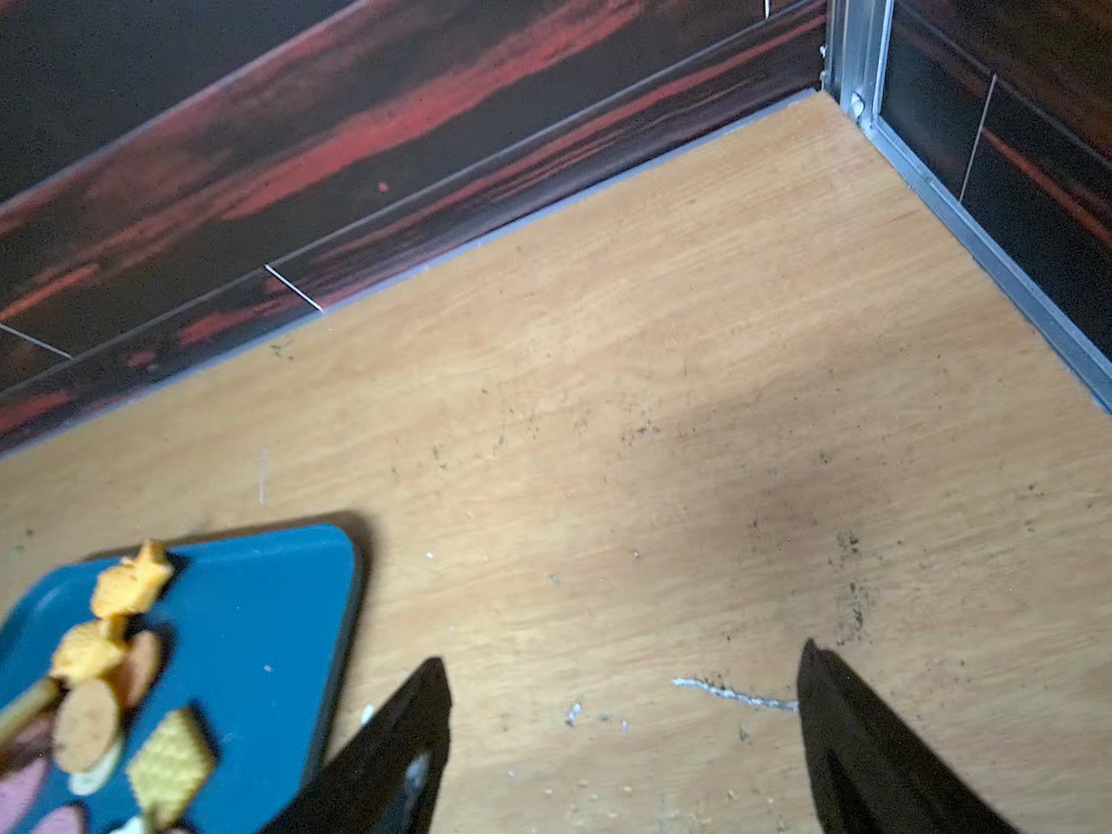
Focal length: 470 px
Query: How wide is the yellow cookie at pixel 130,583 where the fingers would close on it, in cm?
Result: Close to 3.4cm.
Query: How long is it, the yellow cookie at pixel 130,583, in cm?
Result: Looks like 5.3cm.
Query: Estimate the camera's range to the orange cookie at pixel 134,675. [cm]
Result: 27.2cm, roughly.
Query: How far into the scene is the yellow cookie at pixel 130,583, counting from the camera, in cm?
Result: That's 29.6cm.
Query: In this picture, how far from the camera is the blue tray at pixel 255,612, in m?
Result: 0.278m, roughly.
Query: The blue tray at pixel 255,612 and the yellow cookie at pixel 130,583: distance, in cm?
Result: It comes to 9.6cm.
